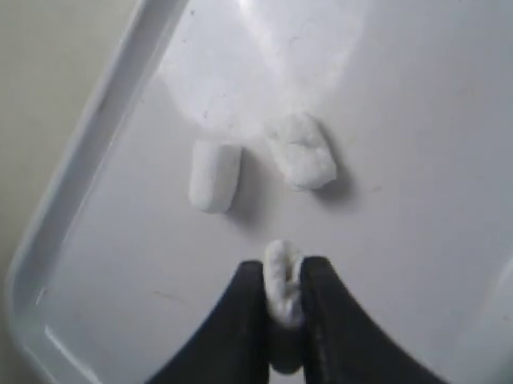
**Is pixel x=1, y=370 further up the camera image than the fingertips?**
no

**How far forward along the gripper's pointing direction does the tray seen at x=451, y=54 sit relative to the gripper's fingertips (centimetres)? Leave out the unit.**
7.6

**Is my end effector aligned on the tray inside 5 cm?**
no

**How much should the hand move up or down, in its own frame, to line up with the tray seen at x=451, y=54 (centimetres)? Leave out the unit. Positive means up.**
4.5

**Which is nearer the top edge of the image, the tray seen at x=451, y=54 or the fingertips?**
the tray seen at x=451, y=54

